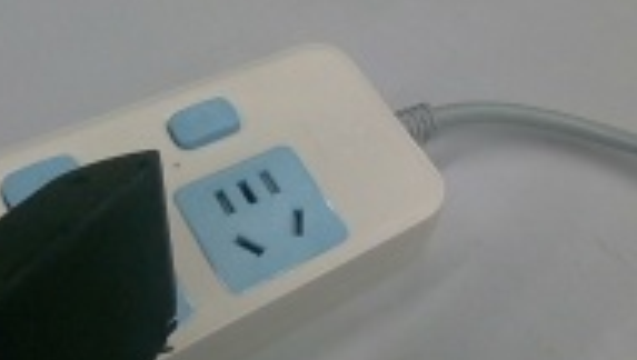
### How distant is the strip @ <238, 215> from point <391, 198>? Measure in inches. Answer null if you can't see it.
1.6

